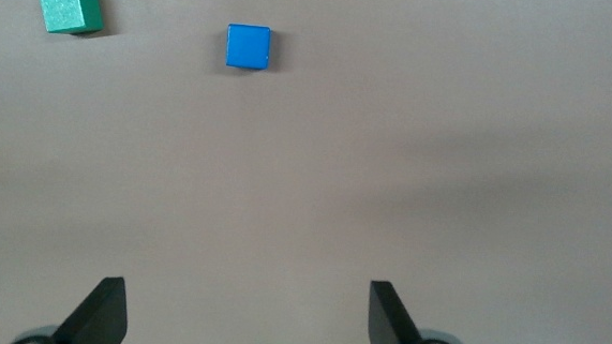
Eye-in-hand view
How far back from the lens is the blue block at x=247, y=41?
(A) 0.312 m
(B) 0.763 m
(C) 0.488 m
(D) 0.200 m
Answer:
(C) 0.488 m
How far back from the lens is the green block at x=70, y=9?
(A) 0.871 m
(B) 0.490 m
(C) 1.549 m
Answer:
(B) 0.490 m
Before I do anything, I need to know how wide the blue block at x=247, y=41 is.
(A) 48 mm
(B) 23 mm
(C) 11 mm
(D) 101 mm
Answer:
(A) 48 mm
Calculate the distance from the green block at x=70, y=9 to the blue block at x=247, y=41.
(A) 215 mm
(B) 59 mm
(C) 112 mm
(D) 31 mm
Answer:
(A) 215 mm
